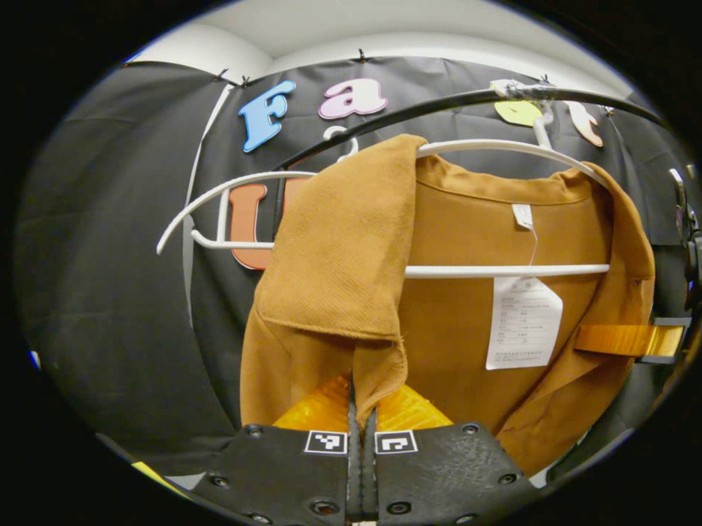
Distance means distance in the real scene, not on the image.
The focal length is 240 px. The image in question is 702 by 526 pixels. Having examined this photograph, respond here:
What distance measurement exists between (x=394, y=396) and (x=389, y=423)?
0.070ft

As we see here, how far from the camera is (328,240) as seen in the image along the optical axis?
9.3cm

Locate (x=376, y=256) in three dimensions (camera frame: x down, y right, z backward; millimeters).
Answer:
(-3, 10, -87)

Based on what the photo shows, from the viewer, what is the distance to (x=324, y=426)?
0.070 m

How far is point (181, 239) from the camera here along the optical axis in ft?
1.960

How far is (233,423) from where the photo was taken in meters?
0.678

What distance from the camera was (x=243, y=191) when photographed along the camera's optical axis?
0.617m

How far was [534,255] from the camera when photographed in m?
0.110

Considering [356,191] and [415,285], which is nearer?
[356,191]

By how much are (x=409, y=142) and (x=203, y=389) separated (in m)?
0.968

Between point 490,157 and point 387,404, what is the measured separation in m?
0.640

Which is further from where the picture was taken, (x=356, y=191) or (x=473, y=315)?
(x=473, y=315)

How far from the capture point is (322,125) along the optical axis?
1.872ft

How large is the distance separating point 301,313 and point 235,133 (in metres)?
0.866

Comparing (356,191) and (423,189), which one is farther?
(423,189)

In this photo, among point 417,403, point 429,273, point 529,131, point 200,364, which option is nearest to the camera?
point 417,403

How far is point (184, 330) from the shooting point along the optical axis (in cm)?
59.3

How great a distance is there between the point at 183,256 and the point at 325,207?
764 mm

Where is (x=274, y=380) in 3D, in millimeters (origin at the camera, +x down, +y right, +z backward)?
(79, -47, -119)

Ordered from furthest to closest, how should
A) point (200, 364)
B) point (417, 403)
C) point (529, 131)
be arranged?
point (200, 364) > point (529, 131) > point (417, 403)

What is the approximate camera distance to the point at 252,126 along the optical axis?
2.016ft

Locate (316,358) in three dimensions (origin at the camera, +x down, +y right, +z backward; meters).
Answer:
(0.056, -0.018, -0.111)

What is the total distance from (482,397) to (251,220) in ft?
2.206
